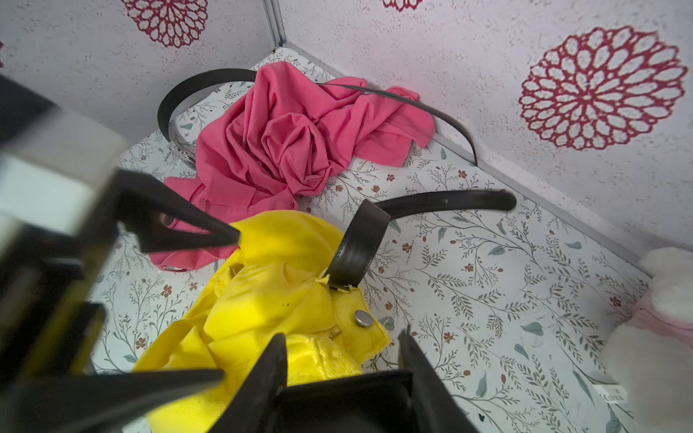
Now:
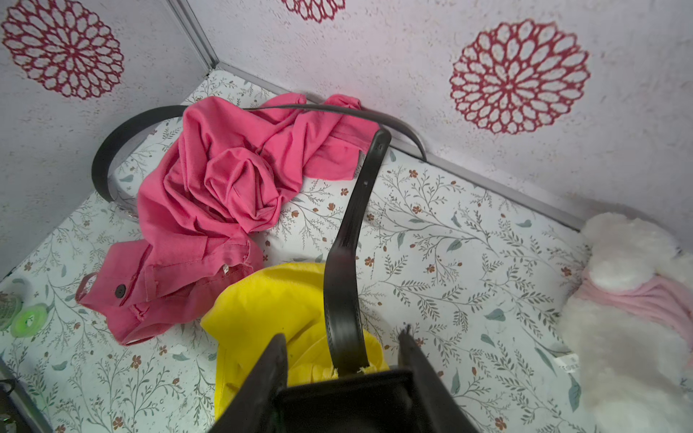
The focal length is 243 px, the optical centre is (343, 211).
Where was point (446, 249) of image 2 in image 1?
[487, 253]
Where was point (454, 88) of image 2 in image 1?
[525, 93]
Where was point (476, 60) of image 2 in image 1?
[558, 65]
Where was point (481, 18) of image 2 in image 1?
[575, 21]
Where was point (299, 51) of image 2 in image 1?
[370, 38]
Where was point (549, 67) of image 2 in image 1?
[638, 80]
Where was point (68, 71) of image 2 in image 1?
[160, 18]
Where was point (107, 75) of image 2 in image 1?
[190, 29]
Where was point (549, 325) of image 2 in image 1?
[590, 351]
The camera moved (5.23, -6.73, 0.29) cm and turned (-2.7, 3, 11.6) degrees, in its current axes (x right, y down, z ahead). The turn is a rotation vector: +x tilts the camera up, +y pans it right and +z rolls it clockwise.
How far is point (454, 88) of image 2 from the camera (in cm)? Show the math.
Same point in image 1: (525, 93)
Lens distortion: small, but non-square pixels can throw off triangulation
Estimated depth ≈ 40.9 cm
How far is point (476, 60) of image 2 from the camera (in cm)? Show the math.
Same point in image 1: (558, 65)
Lens distortion: small, but non-square pixels can throw off triangulation
Estimated depth ≈ 35.7 cm
